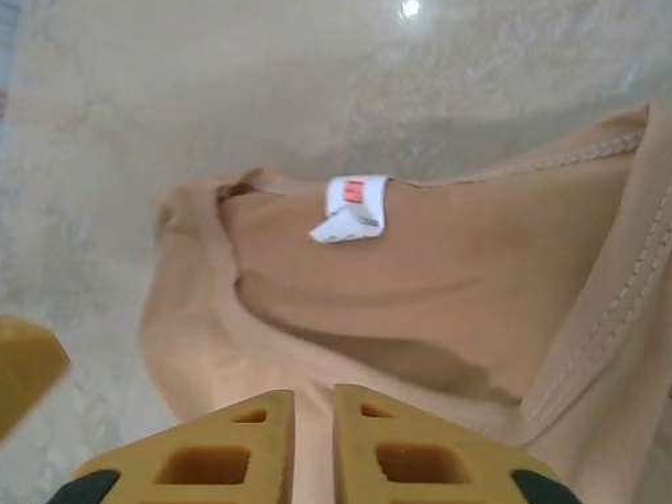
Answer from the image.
closer to camera: the surface at (377, 283) or the surface at (106, 274)? the surface at (377, 283)
I'm trying to figure out how much farther back the surface at (498, 105) is than the surface at (429, 391). Any idea? 1.5 inches
Checking: how far is the surface at (53, 267) from my camera right now? 16.9 inches
the depth at the surface at (630, 306)? 5.0 inches
